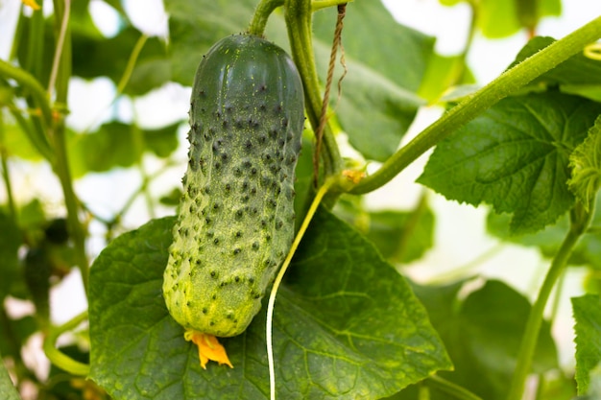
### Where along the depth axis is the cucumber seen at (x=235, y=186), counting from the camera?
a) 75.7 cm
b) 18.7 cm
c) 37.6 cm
c) 37.6 cm

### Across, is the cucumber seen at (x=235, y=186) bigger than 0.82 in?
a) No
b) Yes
b) Yes

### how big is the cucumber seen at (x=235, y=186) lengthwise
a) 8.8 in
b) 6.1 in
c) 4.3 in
c) 4.3 in

